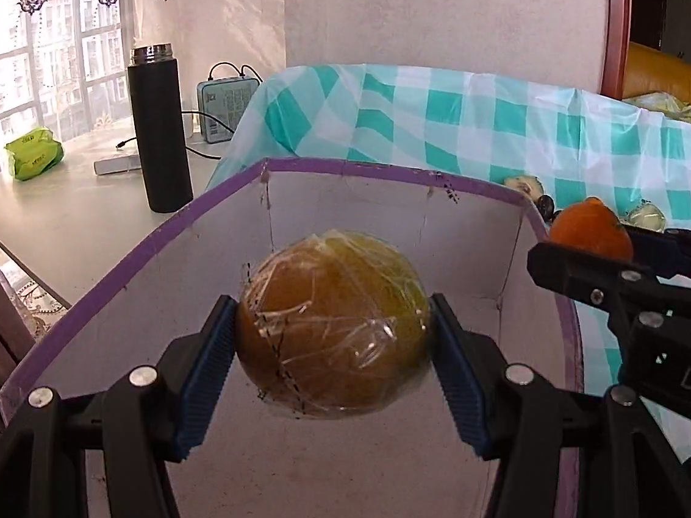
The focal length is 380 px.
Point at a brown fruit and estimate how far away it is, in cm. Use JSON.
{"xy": [333, 318], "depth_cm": 9.5}
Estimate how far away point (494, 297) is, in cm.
33.5
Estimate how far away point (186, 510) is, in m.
0.17
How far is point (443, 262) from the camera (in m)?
0.35
